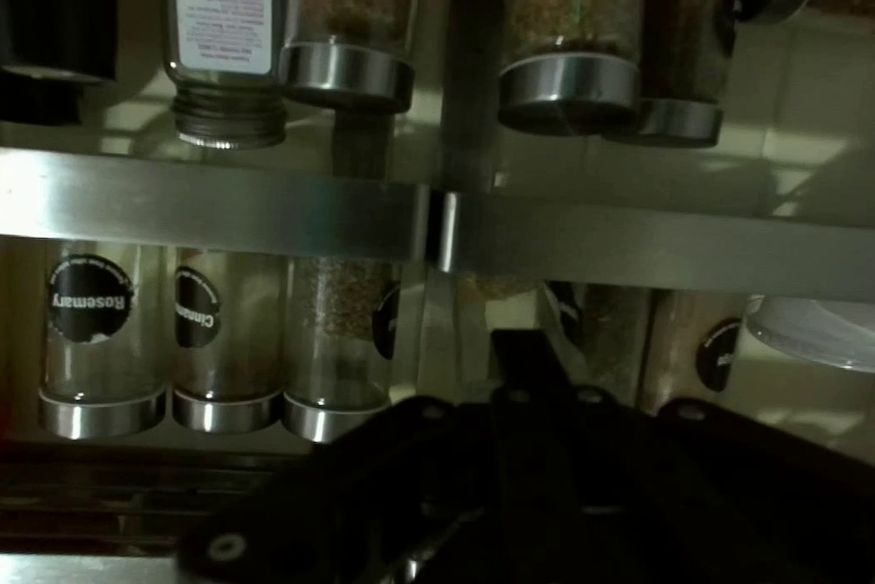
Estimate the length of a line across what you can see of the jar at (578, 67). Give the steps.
Physical size ≈ 3.9 cm
Opposite edges: (507, 65), (639, 69)
Size in the image = √((639 - 507)² + (69 - 65)²) = 132 px
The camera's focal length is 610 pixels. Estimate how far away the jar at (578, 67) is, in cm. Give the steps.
Distance = focal length · physical size / size in the image = 610 · 3.9 / 132 = 18.0 cm
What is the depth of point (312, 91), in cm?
19.3
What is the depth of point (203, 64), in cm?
20.6
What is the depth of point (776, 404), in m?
0.30
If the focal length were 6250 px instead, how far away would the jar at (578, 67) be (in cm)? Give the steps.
Distance = focal length · physical size / size in the image = 6250 · 3.9 / 132 = 184.7 cm
